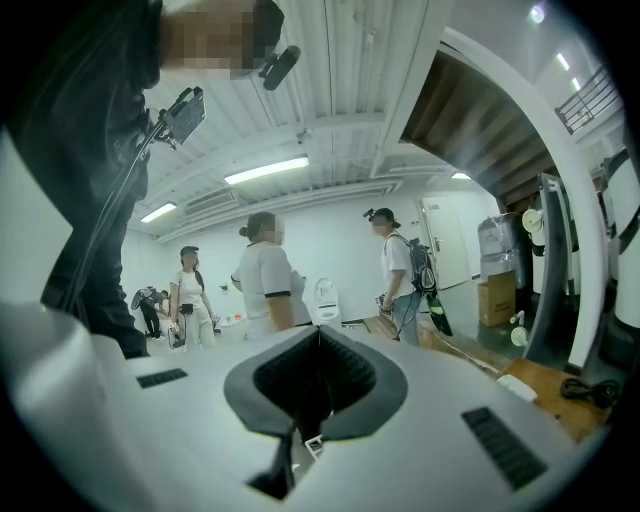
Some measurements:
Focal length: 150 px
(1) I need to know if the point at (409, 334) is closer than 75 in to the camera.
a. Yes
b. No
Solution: a. Yes
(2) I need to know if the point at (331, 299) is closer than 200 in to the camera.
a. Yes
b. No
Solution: a. Yes
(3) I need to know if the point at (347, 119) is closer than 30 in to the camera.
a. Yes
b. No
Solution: b. No
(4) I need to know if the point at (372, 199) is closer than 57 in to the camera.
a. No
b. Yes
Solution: a. No
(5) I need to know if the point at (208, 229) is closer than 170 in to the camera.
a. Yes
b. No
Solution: a. Yes
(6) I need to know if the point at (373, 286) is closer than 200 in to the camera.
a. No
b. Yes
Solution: b. Yes
